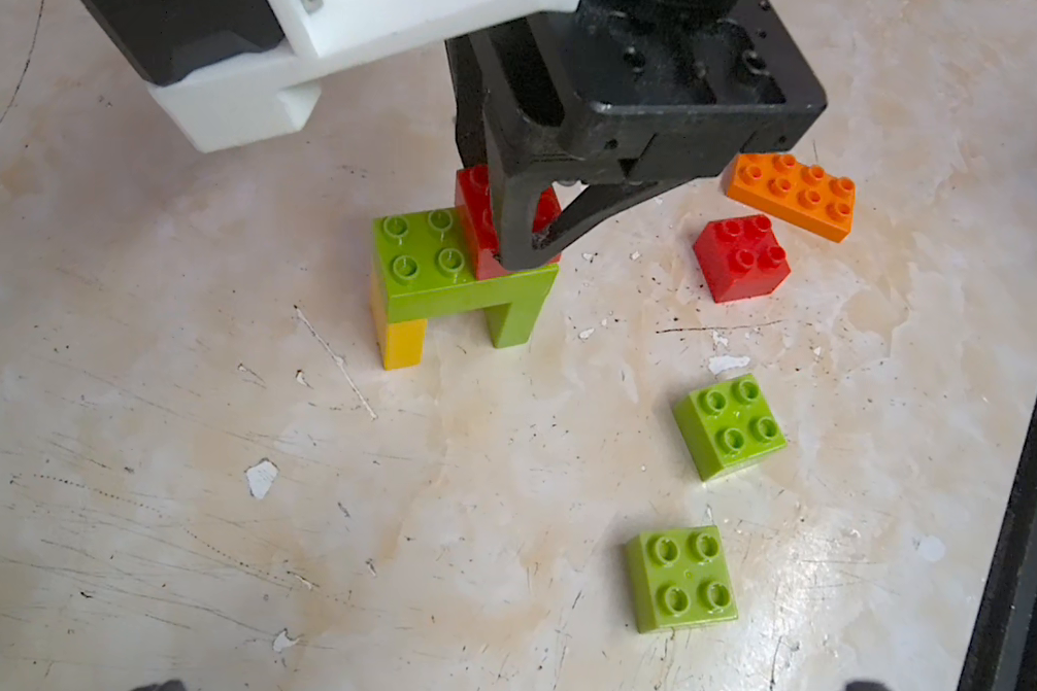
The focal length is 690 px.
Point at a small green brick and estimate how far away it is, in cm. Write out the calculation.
Location: (679, 581)
Edge pixels: (631, 585), (726, 571)
Size in the image = √((726 − 631)² + (585 − 571)²) = 96 px
Actual size ≈ 3.5 cm
Depth = focal length × actual size ÷ size in the image = 690 × 3.5 ÷ 96 = 25.2 cm
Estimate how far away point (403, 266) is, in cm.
24.1
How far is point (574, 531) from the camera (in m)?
0.270
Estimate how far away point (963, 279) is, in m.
0.360
